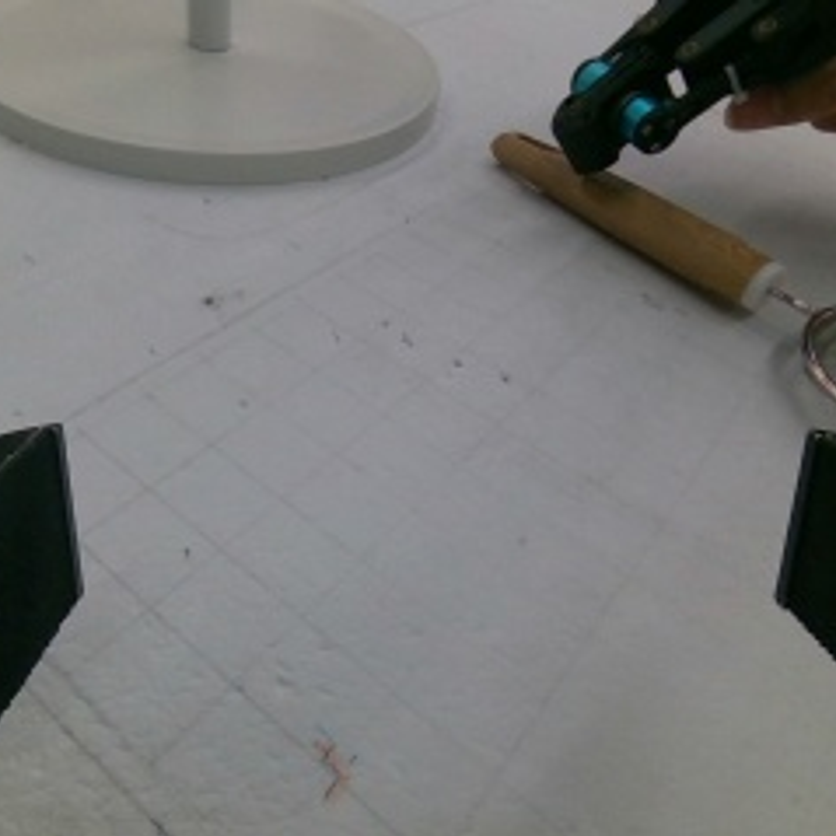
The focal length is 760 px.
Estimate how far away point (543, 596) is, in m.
0.169
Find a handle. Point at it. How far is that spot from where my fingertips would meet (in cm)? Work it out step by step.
Where the fingertips would meet: pixel (418, 470), depth ≈ 11.4 cm
Handle: pixel (694, 250), depth ≈ 25.9 cm
Ahead = object depth − fingertip depth = 25.9 − 11.4 = 14.5 cm
Right of the fingertips ≈ 10.7 cm
Down from the fingertips ≈ -6.6 cm
Total distance = √(ahead² + right² + down²) = √(14.5² + 10.7² + (-6.6)²) = 19.2 cm
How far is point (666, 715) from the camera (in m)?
0.152
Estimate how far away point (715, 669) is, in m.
0.161
